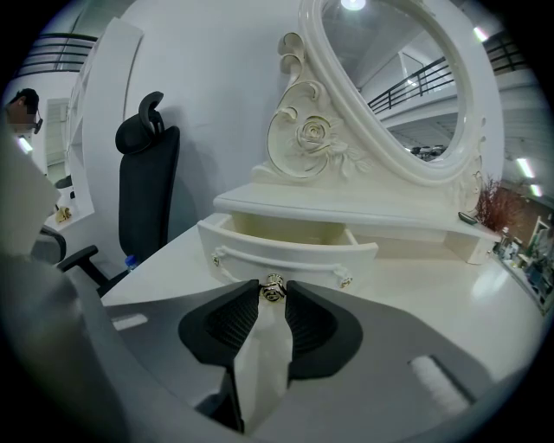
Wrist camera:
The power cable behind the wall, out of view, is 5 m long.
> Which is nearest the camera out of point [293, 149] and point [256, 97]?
point [293, 149]
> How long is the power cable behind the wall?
The power cable is 5 m long.
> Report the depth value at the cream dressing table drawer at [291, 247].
10.5 centimeters
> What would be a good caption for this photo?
A gripper at the open drawer of an ornate cream dressing table.
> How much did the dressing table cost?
I can't tell its price from a photo.
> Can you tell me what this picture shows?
A gripper with black fingers is in front of an open drawer on a cream dressing table with an ornate mirror, with a black office chair off to the left.
